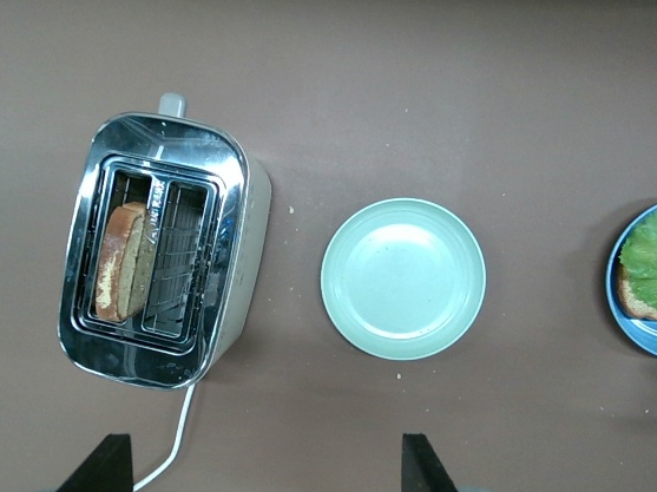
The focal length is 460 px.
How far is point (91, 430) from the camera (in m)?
0.624
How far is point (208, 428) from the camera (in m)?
0.611
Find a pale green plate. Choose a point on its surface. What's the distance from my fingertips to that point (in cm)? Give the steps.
Where the fingertips would meet: pixel (268, 443), depth ≈ 16.4 cm
Pale green plate: pixel (402, 276), depth ≈ 57.4 cm
Forward = object depth − fingertip depth = 57.4 − 16.4 = 41.0 cm
Right of the fingertips ≈ 14.2 cm
Down from the fingertips ≈ -5.5 cm
Straight-line distance = √(forward² + right² + down²) = √(41.0² + 14.2² + (-5.5)²) = 43.7 cm
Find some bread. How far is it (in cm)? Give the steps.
Position in the image: (126, 250)
Opposite edges: (116, 320), (134, 203)
Size in pixels = √((134 − 116)² + (320 − 203)²) = 118 px
Physical size ≈ 10.3 cm
Depth = focal length × physical size / size in pixels = 460 × 10.3 / 118 = 40.2 cm
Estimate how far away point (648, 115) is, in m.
0.545
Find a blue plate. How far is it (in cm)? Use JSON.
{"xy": [651, 335], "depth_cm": 54.9}
